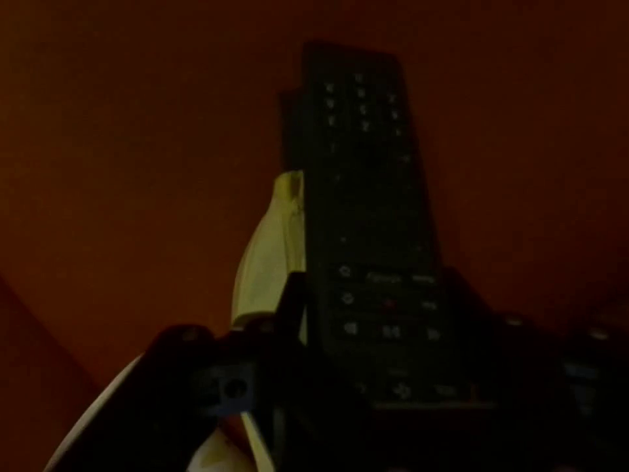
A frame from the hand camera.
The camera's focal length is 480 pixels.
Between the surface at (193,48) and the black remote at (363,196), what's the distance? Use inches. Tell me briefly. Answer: The 3D distance between the surface at (193,48) and the black remote at (363,196) comes to 6.7 in.
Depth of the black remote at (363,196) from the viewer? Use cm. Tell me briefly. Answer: Looking through the camera, the black remote at (363,196) is about 16.0 cm away.
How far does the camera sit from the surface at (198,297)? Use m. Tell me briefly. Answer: The camera sees the surface at (198,297) at a depth of 0.310 m.
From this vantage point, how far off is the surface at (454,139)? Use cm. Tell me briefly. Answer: The range from the camera to the surface at (454,139) is 27.6 cm.
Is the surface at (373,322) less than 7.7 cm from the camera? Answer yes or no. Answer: No.
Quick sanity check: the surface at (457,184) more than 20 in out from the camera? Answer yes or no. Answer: No.
